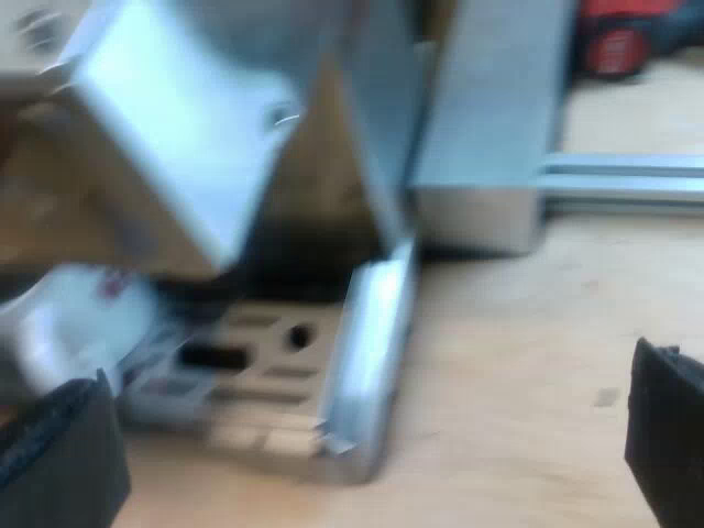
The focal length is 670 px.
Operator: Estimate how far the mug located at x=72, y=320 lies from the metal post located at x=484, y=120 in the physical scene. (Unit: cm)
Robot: ~28.9 cm
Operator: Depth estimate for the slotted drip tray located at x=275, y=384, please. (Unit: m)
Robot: The depth is 0.414 m.
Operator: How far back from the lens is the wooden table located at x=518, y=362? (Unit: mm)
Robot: Around 444 mm.
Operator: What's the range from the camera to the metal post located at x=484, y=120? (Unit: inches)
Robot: Somewhere near 17.6 in.
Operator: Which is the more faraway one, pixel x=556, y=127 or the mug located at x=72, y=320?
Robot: Pixel x=556, y=127, I'd say.
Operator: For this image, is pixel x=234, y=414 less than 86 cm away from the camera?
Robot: yep
